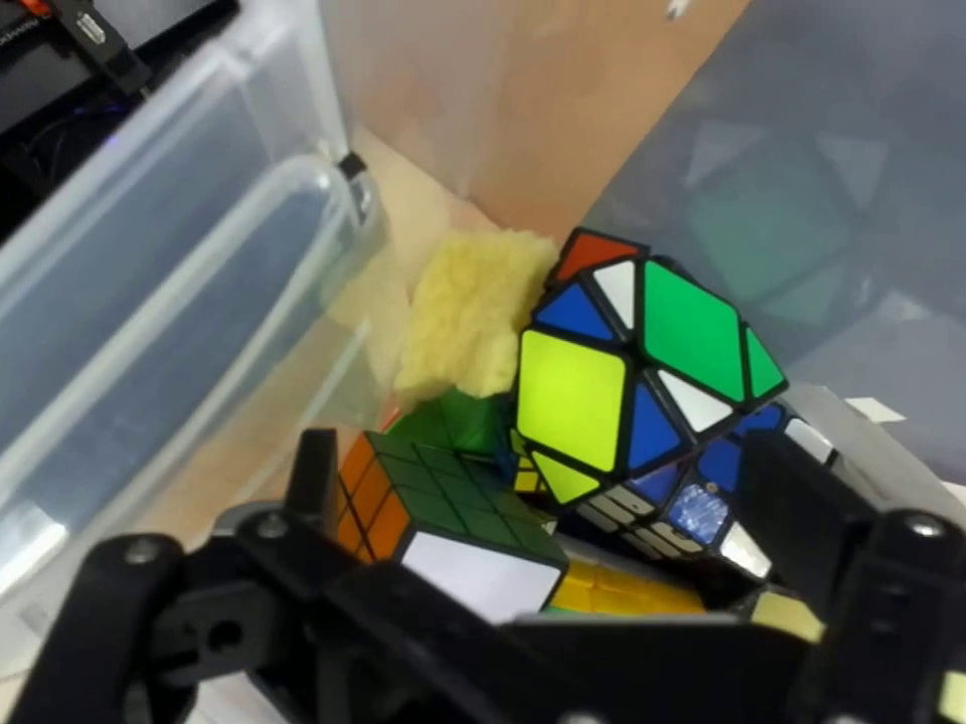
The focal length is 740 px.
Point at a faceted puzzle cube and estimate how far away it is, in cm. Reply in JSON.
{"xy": [646, 363], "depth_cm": 19.0}
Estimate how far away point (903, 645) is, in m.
0.083
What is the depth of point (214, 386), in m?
0.129
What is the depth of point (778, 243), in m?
0.209
